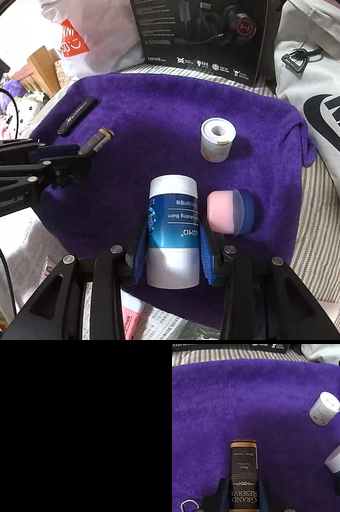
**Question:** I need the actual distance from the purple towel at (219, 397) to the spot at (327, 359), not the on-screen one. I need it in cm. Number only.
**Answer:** 20.5

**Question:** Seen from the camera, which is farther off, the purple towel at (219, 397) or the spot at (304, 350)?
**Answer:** spot at (304, 350)

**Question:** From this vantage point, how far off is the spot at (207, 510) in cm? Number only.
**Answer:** 7.7

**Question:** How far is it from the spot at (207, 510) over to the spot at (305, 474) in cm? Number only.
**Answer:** 10.4

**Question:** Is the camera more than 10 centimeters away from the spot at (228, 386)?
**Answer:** yes

